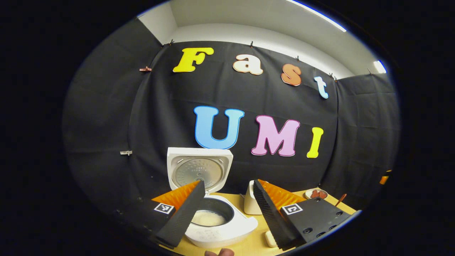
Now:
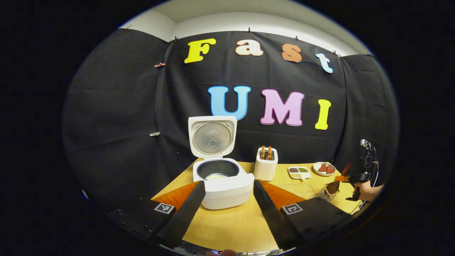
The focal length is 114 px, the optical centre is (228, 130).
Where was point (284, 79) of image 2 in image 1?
[281, 104]
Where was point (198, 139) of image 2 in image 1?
[179, 175]
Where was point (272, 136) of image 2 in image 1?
[262, 167]
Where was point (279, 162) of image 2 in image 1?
hidden
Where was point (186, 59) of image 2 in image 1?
[176, 67]
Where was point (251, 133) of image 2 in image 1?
[239, 164]
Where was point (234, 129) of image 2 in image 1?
[228, 166]
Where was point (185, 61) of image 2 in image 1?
[173, 69]
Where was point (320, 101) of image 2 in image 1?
[313, 129]
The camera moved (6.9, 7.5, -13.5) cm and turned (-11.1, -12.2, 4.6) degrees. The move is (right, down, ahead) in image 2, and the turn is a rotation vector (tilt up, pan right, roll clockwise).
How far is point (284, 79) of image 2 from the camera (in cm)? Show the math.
Same point in image 1: (281, 104)
Lens distortion: too large to triangulate
Estimated depth ≈ 73.2 cm
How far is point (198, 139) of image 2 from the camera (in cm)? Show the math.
Same point in image 1: (179, 175)
Lens distortion: too large to triangulate
Estimated depth ≈ 55.5 cm
